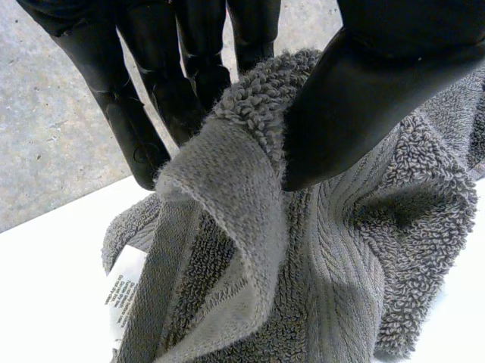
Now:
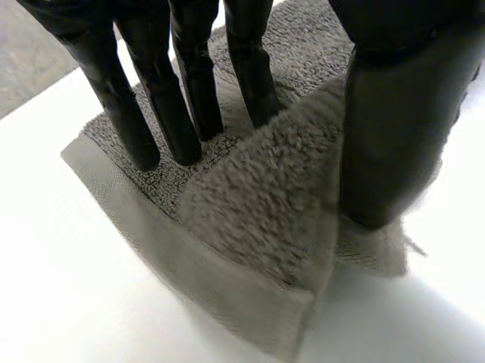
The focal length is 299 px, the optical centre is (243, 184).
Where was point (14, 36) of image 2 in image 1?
[3, 176]
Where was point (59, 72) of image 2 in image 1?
[37, 210]
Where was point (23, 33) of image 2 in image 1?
[13, 174]
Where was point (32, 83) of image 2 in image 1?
[5, 219]
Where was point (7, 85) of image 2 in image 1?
out of view
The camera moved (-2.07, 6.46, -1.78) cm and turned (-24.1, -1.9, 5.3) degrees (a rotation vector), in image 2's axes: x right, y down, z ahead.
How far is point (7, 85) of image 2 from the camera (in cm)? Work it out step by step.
In image 1: out of view, so can't triangulate
Estimated depth ~ 52.5 cm
